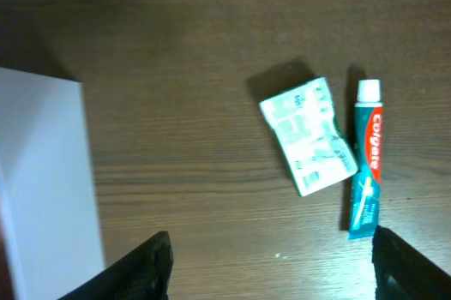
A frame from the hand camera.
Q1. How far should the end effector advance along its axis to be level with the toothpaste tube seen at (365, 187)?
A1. Approx. 134 mm.

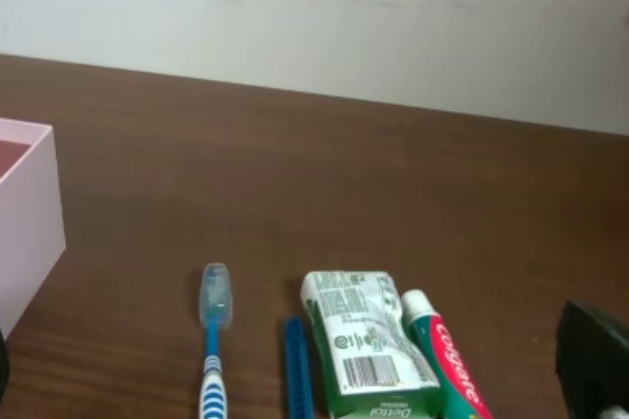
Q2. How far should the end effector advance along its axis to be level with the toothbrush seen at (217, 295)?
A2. Approx. 169 mm.

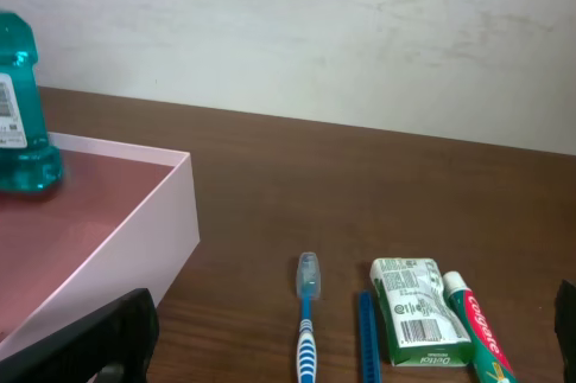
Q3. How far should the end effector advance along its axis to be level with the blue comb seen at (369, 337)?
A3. Approx. 127 mm.

